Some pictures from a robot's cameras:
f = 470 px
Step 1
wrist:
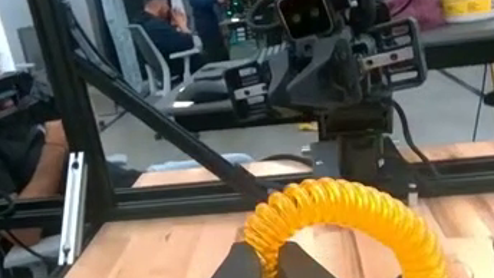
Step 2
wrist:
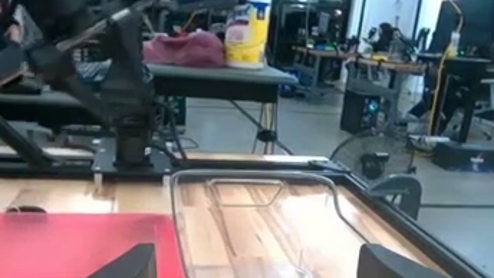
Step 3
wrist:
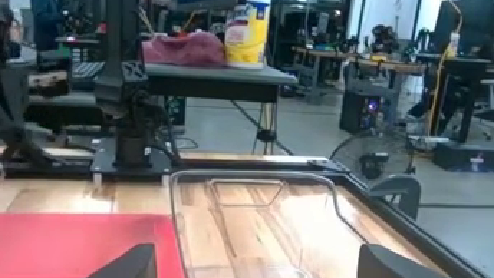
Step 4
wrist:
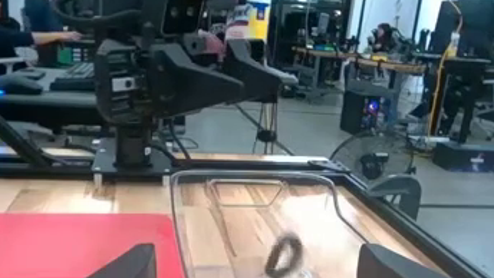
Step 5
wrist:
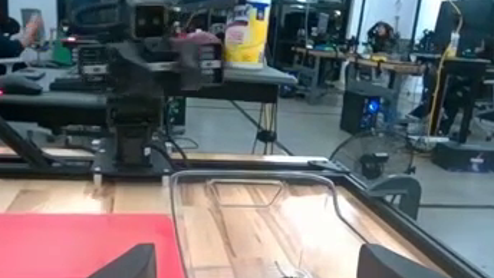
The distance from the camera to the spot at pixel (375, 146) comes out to 305.5 centimeters.
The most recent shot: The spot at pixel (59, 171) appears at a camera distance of 71.1 centimeters.
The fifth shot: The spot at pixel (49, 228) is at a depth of 42.3 centimeters.
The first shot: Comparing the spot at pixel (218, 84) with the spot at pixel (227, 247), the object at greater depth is the spot at pixel (218, 84).
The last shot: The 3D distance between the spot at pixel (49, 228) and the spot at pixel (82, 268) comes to 5.2 centimeters.
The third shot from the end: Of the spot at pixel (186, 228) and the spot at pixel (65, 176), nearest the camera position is the spot at pixel (186, 228).
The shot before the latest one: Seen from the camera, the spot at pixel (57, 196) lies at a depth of 64.2 centimeters.
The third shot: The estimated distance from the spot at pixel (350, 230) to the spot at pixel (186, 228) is 22.4 centimeters.
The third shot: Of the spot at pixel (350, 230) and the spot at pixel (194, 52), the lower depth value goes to the spot at pixel (350, 230).
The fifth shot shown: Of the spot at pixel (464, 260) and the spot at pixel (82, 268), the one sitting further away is the spot at pixel (464, 260).
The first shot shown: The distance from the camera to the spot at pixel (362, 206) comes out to 11.1 centimeters.
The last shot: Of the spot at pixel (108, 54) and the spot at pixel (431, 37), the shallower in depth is the spot at pixel (108, 54).
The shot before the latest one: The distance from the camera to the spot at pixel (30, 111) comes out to 100.6 centimeters.
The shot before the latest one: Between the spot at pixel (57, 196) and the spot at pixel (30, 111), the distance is 44.3 centimeters.
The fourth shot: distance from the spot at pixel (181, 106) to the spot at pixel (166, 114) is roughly 1.6 centimeters
